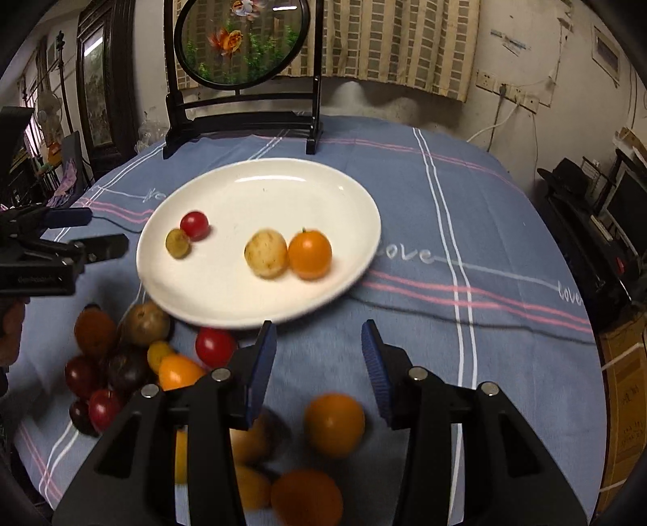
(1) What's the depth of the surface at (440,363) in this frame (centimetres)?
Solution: 16.6 cm
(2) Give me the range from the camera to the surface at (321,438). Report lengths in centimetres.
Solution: 11.5 cm
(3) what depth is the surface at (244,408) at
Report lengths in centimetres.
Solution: 6.2 cm
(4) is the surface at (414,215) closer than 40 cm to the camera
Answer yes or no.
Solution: yes
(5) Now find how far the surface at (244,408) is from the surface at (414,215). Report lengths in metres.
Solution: 0.281 m
